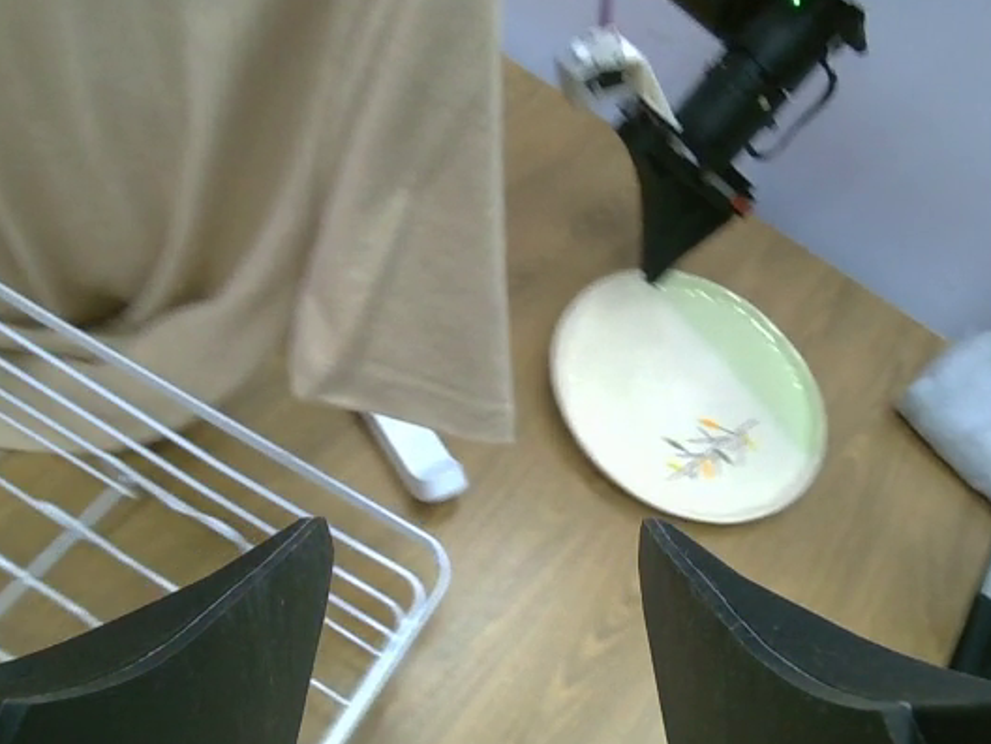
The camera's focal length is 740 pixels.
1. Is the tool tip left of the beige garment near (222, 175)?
nope
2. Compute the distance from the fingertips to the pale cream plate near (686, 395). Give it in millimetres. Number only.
422
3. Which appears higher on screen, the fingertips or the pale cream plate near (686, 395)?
the pale cream plate near (686, 395)
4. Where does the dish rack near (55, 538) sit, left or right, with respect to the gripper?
left
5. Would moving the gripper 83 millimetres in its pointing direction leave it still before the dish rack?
yep
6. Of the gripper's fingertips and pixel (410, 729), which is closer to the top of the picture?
the gripper's fingertips
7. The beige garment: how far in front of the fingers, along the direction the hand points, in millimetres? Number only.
172
